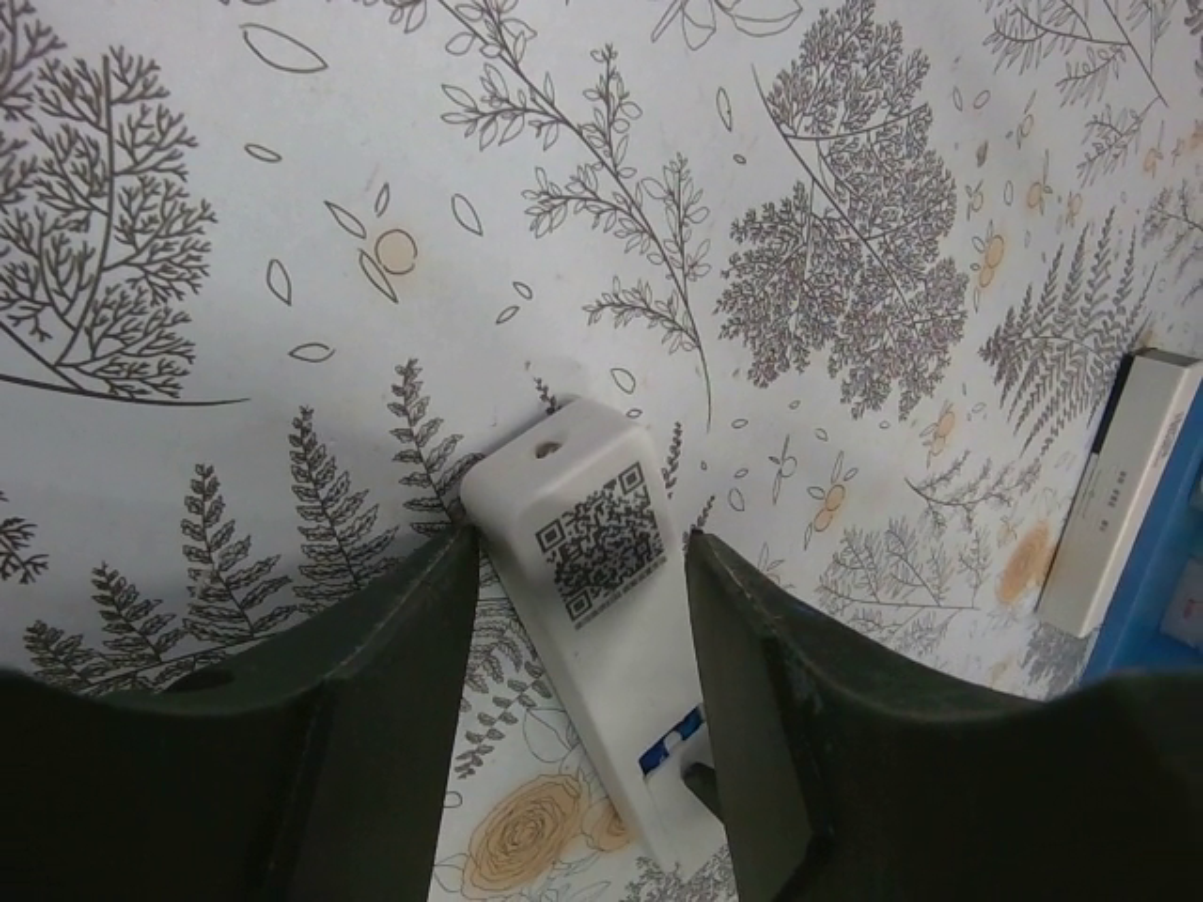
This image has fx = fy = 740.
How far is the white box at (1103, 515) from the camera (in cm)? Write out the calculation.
Actual size ~ 15.1 cm
Edge pixels: (1058, 626), (1170, 353)
Size in pixels = sqrt((1170 - 1058)**2 + (626 - 353)**2) = 295 px
Distance from the camera = focal length * actual size / size in pixels = 740 * 15.1 / 295 = 37.9 cm
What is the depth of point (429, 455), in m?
0.140
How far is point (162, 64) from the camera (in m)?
0.094
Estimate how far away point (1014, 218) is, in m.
0.236
